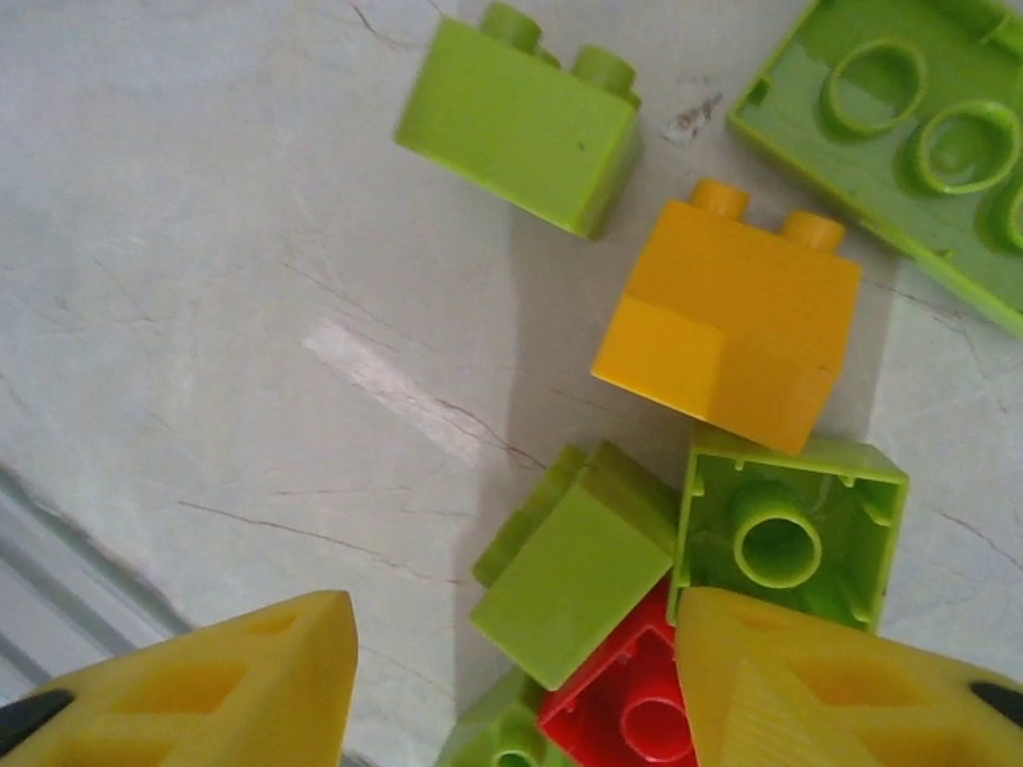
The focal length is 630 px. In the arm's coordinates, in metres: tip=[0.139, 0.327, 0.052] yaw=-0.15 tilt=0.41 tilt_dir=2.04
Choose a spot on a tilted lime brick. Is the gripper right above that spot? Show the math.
Tilted lime brick: at (568, 582)
Where the gripper would land: (527, 595)
Gap right in the picture ≈ 0.007 m
Gap up in the picture ≈ 0.003 m
Picture right, in the arm's axes = (cos(yaw), sin(yaw)) = (cos(-0.15), sin(-0.15)) = (0.989, -0.149)
Picture up, in the arm's axes = (-sin(yaw), cos(yaw)) = (0.149, 0.989)
Move = gap right × picture right + gap up × picture up = 0.007 × (0.989, -0.149) + 0.003 × (0.149, 0.989) = (0.007, 0.002) m
New position = tip + move = (0.139, 0.327) + (0.007, 0.002) = (0.146, 0.329) m
Distance to move = √(0.007² + 0.002²) = 0.007 m
Lined up (within 0.02 m)? 0.007 < 0.02, so yes
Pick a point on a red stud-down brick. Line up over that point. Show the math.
Red stud-down brick: at (616, 703)
Where the gripper would land: (527, 595)
Gap right in the picture ≈ 0.013 m
Gap up in the picture ≈ -0.025 m
Picture right, in the arm's axes = (cos(yaw), sin(yaw)) = (cos(-0.15), sin(-0.15)) = (0.989, -0.149)
Picture up, in the arm's axes = (-sin(yaw), cos(yaw)) = (0.149, 0.989)
Move = gap right × picture right + gap up × picture up = 0.013 × (0.989, -0.149) + (-0.025) × (0.149, 0.989) = (0.009, -0.027) m
New position = tip + move = (0.139, 0.327) + (0.009, -0.027) = (0.148, 0.300) m
Distance to move = √(0.009² + (-0.027)²) = 0.028 m
Lined up before moving (within 0.02 m)? 0.028 ≥ 0.02, so no
